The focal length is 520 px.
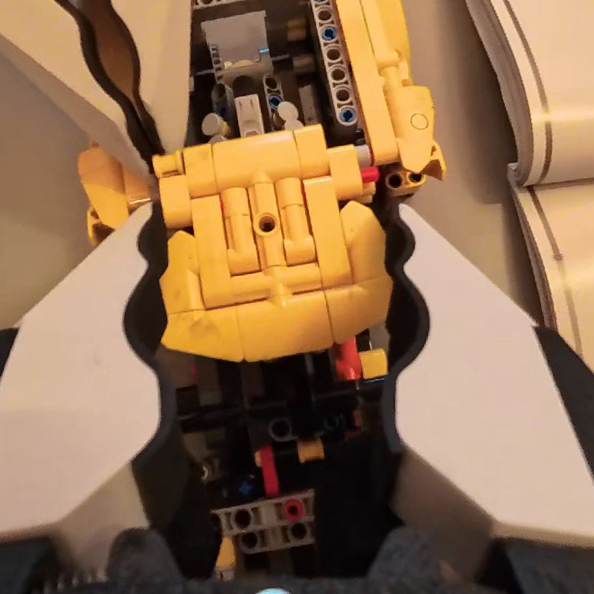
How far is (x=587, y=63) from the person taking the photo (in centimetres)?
18.9

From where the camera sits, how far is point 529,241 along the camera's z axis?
0.660 ft

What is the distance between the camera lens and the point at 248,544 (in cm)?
17.3

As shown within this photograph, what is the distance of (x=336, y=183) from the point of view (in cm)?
14.5

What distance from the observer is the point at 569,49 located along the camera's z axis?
0.625 feet

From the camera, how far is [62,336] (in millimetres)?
89

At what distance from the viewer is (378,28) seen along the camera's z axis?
17.3 cm

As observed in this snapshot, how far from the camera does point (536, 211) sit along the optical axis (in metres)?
0.20
